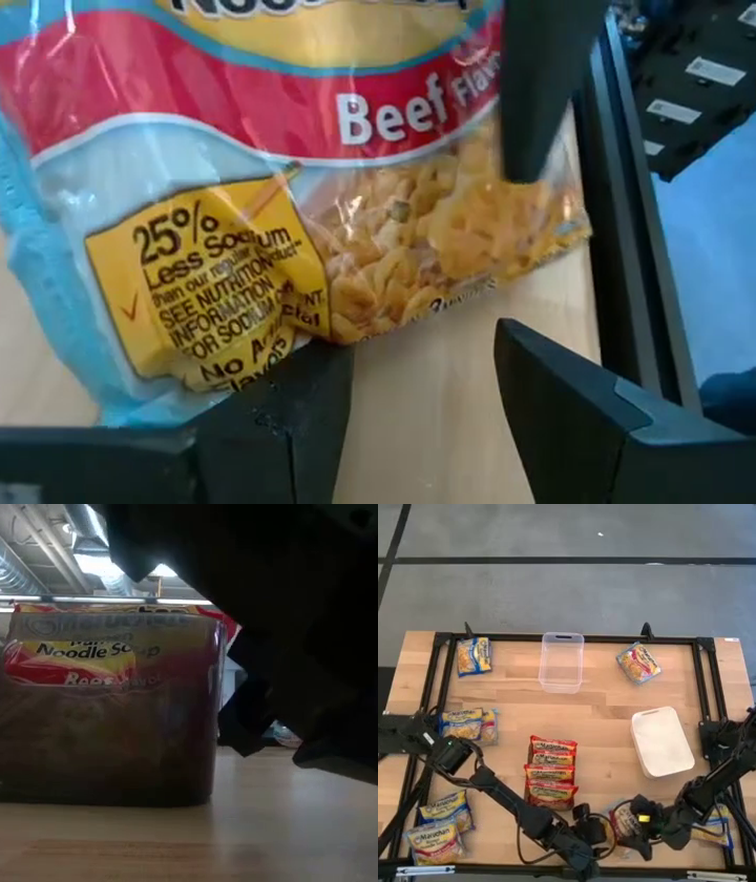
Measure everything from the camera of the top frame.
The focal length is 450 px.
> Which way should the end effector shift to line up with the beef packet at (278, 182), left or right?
Left
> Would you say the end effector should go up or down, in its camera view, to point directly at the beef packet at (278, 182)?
Up
